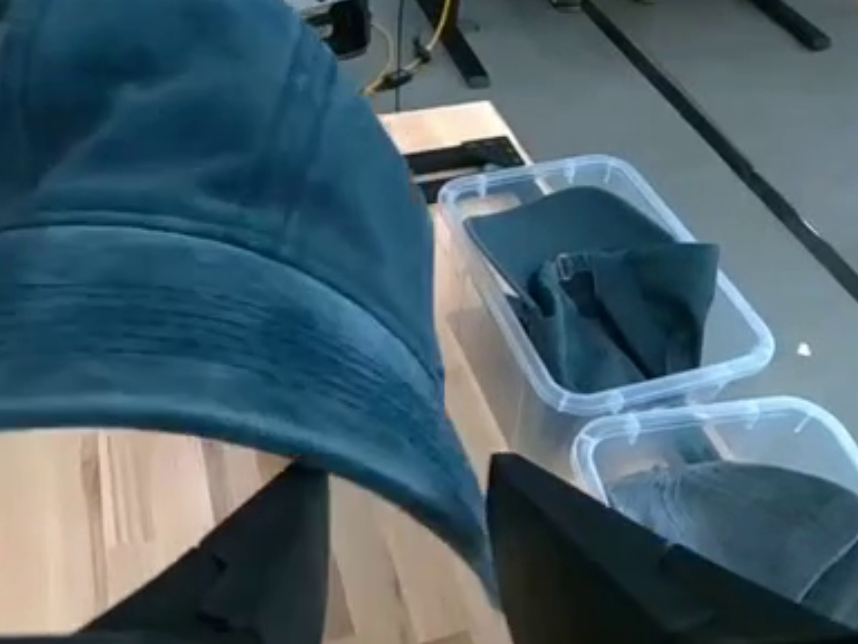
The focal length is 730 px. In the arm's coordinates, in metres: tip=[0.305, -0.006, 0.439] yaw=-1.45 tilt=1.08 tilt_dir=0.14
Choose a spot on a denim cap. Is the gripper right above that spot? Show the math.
Denim cap: at (182, 289)
Where the gripper would land: (421, 478)
Gap right in the picture ≈ -0.036 m
Gap up in the picture ≈ 0.022 m
Picture right, in the arm's axes = (cos(yaw), sin(yaw)) = (cos(-1.45), sin(-1.45)) = (0.121, -0.993)
Picture up, in the arm's axes = (-sin(yaw), cos(yaw)) = (0.993, 0.121)
Move = gap right * picture right + gap up * picture up = -0.036 * (0.121, -0.993) + 0.022 * (0.993, 0.121) = (0.017, 0.038) m
Target = tip + move = (0.305, -0.006) + (0.017, 0.038) = (0.322, 0.032) m
Length of the move = sqrt(0.017^2 + 0.038^2) = 0.042 m
Lined up (within 0.02 m)? 0.042 >= 0.02, so no
